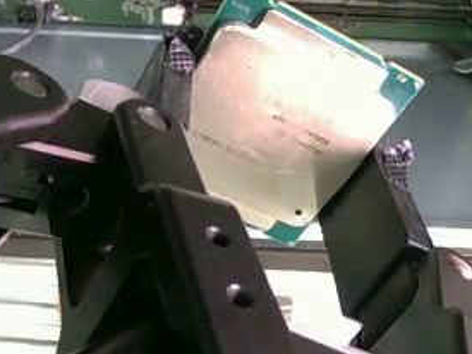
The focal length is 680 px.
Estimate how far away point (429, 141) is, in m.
0.267
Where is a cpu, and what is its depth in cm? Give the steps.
Location: (277, 124)
Endpoints: (192, 72), (359, 164)
Apparent size = √((359 - 192)² + (164 - 72)²) = 191 px
Physical size ≈ 4.3 cm
Distance = focal length × physical size / apparent size = 680 × 4.3 / 191 = 15.3 cm
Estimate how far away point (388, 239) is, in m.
0.138
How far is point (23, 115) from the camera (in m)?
0.101
